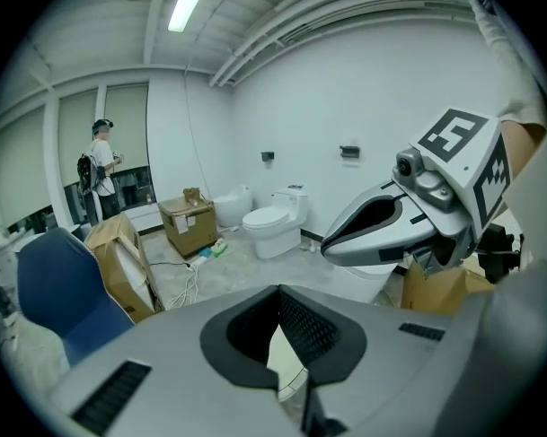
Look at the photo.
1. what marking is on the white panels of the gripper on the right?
They have black and white square fiducial-style markers on them.
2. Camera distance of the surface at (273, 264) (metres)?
The camera is 1.38 m from the surface at (273, 264).
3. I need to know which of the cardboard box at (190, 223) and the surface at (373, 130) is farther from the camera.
The cardboard box at (190, 223) is the more distant one.
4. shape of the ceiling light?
Long, narrow rectangle
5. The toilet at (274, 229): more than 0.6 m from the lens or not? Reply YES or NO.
YES
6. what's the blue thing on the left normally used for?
It looks like a chair, so it's for sitting on.
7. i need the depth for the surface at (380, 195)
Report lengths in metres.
0.13 m, roughly.
